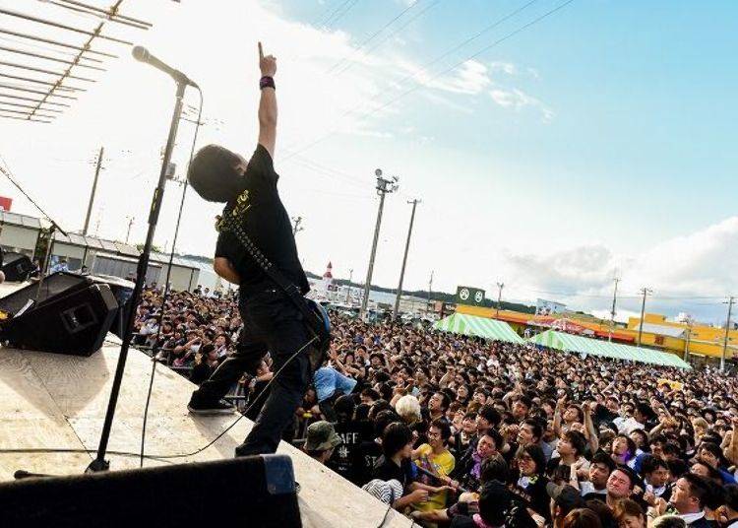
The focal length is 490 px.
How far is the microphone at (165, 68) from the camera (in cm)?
233.2
